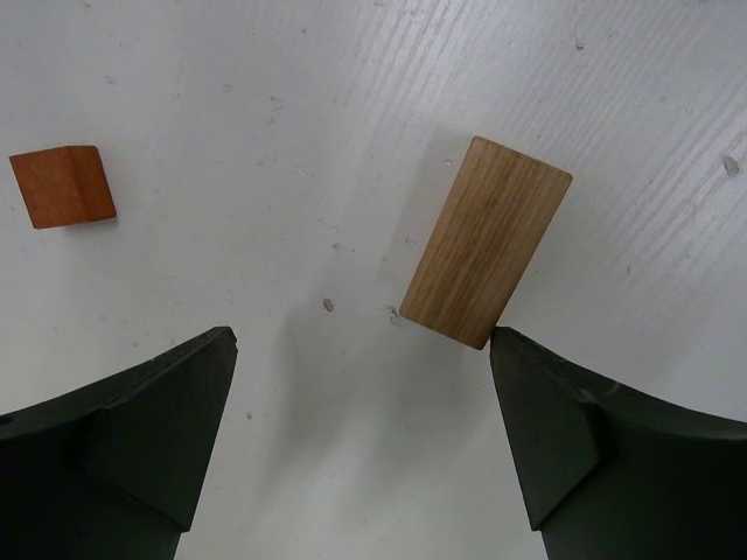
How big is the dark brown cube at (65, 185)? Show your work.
Actual size: about 3.2 cm
Edges: (22, 194), (106, 178)
Size in pixels = sqrt((106 - 22)^2 + (194 - 178)^2) = 86 px
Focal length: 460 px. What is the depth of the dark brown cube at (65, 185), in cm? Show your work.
Depth = focal length * actual size / size in pixels = 460 * 3.2 / 86 = 17.1 cm
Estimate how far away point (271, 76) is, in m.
0.161
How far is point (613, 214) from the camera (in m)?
0.151
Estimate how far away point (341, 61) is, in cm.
15.4
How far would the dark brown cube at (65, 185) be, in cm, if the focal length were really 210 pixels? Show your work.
Depth = focal length * actual size / size in pixels = 210 * 3.2 / 86 = 7.8 cm
